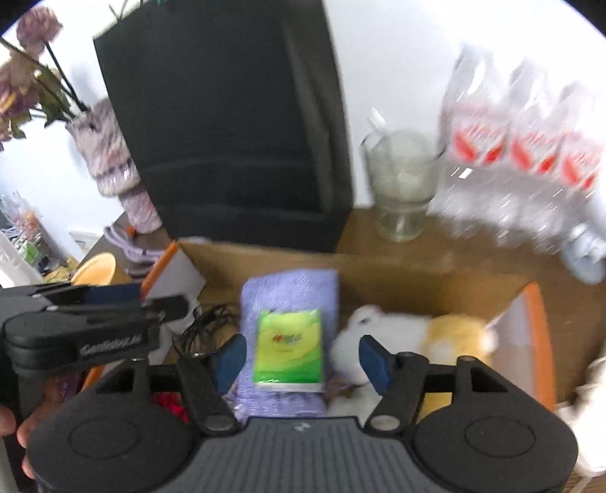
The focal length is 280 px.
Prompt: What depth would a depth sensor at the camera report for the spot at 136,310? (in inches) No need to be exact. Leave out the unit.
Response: 5

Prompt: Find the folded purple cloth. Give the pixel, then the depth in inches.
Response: 292,292, 9 inches

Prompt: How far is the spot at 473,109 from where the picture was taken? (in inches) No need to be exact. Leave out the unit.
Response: 7

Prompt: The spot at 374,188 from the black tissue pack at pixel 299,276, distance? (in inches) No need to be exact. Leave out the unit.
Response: Black tissue pack not visible

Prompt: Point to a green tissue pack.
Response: 290,349

